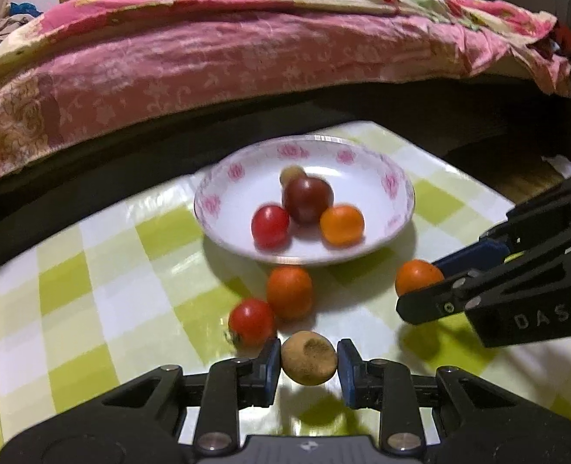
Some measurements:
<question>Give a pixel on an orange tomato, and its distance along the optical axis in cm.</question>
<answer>[289, 292], 19 cm</answer>
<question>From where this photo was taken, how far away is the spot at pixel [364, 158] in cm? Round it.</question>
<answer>Roughly 31 cm.</answer>
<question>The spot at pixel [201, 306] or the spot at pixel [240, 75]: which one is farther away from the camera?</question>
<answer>The spot at pixel [240, 75], it's more distant.</answer>
